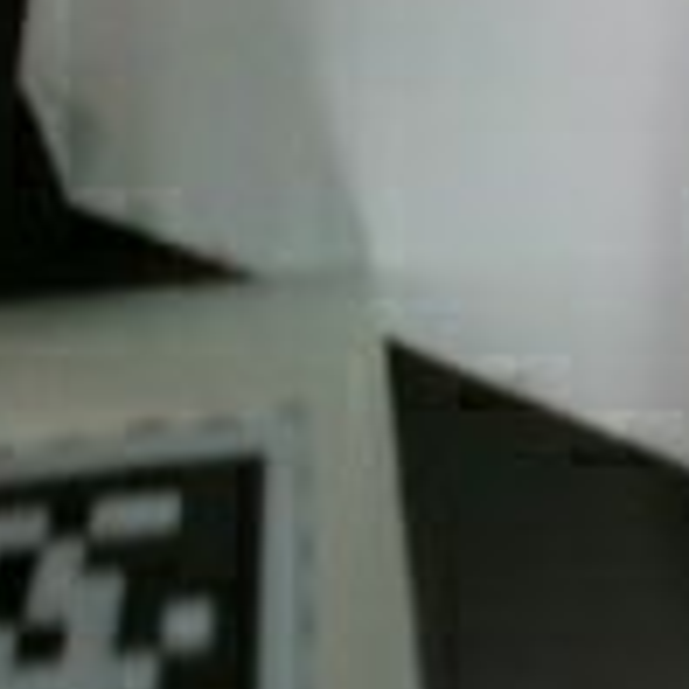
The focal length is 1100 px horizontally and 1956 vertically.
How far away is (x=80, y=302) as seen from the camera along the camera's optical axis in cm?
8.3

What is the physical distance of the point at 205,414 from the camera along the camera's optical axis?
7.2cm

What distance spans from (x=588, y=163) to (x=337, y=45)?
2.0cm

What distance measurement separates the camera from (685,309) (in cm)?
8.6

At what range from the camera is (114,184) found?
82mm

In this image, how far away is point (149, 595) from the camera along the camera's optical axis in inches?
2.39

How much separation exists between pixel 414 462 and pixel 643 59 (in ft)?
0.08

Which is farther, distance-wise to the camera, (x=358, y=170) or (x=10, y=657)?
(x=358, y=170)

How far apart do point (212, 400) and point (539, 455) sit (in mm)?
29

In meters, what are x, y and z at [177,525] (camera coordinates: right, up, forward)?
(-0.010, -0.006, 0.065)

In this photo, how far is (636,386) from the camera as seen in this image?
0.285 feet

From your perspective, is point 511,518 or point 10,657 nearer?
point 10,657

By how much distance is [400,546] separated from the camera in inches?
2.44

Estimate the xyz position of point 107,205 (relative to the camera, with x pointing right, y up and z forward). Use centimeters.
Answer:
(-1.8, 0.6, 8.3)

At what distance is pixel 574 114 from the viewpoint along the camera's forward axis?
8.2cm

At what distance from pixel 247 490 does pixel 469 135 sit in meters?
0.03

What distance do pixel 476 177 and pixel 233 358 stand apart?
0.02 m

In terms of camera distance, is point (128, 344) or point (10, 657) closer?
point (10, 657)

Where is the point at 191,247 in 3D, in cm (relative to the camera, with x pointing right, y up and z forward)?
(-1.2, 0.4, 8.3)

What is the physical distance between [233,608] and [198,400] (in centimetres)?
1.6

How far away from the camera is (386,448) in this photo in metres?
0.07
